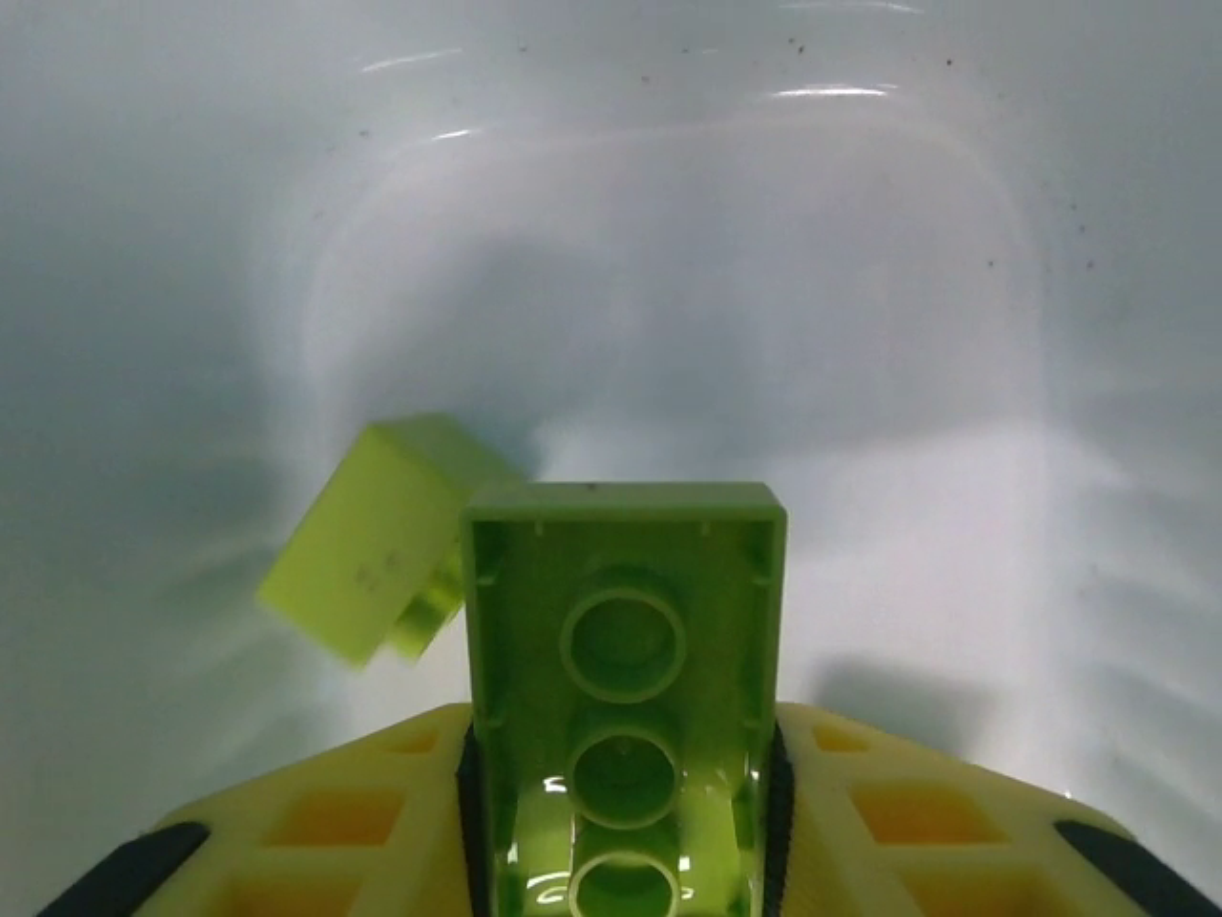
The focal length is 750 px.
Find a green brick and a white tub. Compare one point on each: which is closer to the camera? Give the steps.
Green brick: pixel (625, 600), depth ≈ 7.9 cm
White tub: pixel (881, 258), depth ≈ 12.4 cm
Depths: 7.9 < 12.4
Closer to the camera: green brick
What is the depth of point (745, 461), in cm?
13.0
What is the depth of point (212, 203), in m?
0.105
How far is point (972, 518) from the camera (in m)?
0.128
